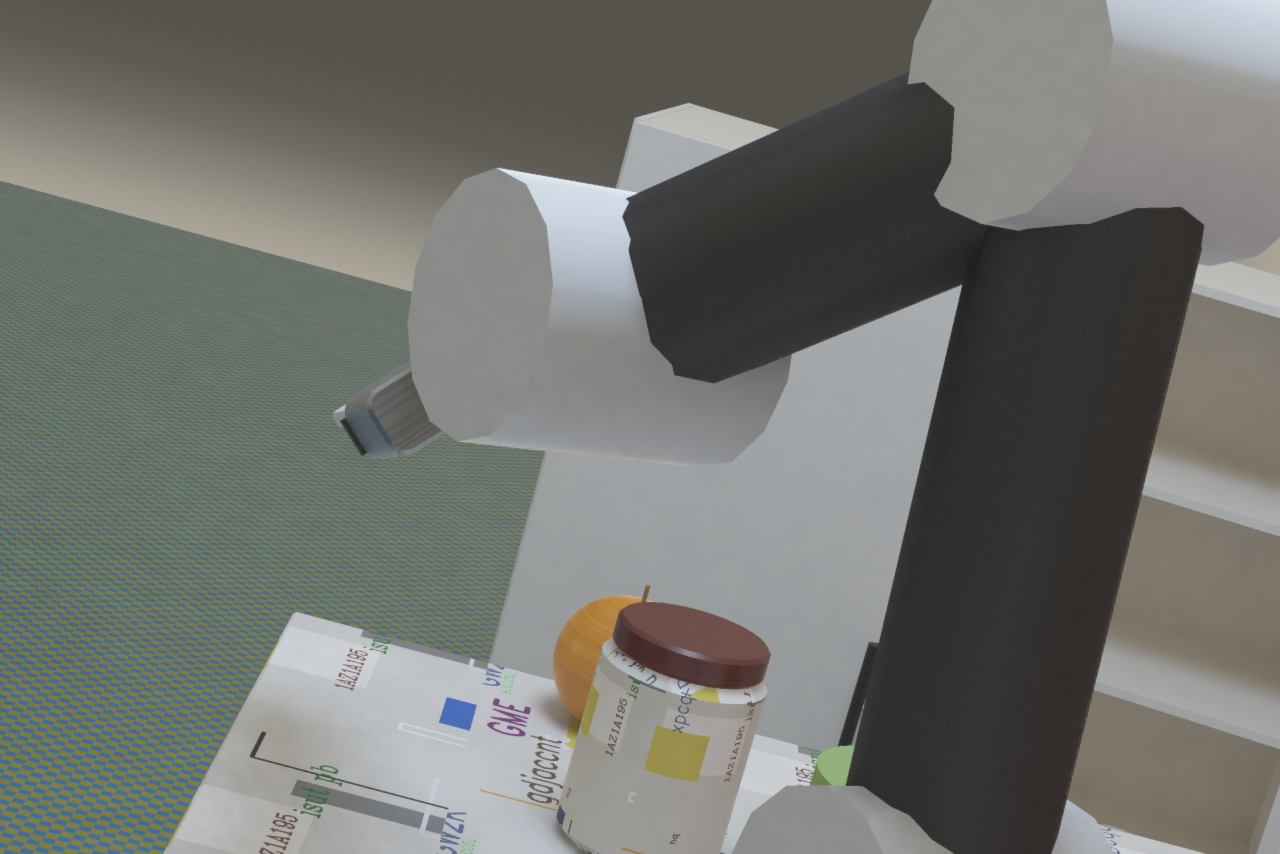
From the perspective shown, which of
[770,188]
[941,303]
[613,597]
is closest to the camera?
[770,188]

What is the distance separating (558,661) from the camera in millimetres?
1435

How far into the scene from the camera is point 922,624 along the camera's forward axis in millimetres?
858

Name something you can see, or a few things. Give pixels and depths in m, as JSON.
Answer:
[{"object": "jar", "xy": [664, 733], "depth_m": 1.249}]

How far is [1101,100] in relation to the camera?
79.2 centimetres

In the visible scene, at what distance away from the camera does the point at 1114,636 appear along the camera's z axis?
2387mm

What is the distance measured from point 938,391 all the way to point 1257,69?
142 mm

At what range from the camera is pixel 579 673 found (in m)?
1.420

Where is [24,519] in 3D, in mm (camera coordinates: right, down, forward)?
(-812, 122, 3564)

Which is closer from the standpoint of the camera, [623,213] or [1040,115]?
[1040,115]

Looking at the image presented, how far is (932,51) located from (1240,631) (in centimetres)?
167.5

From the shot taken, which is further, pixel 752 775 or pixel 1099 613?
pixel 752 775

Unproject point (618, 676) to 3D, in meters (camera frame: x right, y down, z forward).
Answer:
(-0.010, 0.116, 1.258)

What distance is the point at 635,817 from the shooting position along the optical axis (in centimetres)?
125.8

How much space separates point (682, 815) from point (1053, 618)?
1.459ft

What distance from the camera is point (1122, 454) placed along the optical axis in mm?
843

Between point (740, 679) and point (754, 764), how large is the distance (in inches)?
8.67

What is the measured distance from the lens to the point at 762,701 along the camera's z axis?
1273mm
